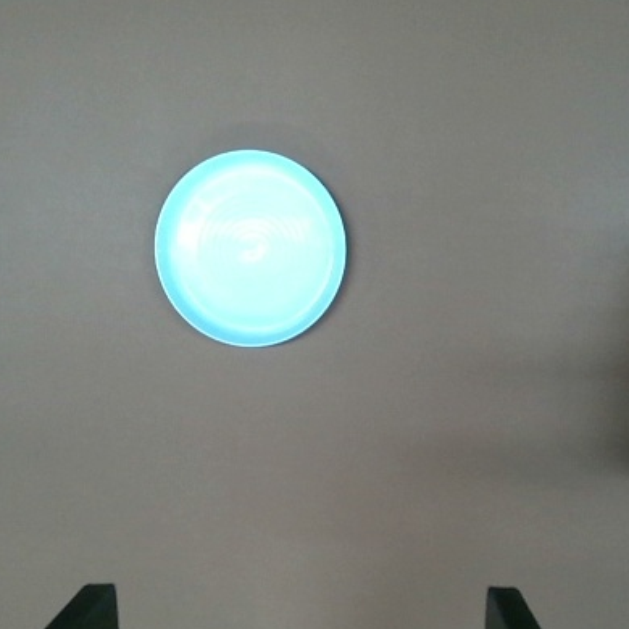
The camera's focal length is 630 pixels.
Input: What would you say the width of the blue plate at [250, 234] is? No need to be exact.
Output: approximately 18 centimetres
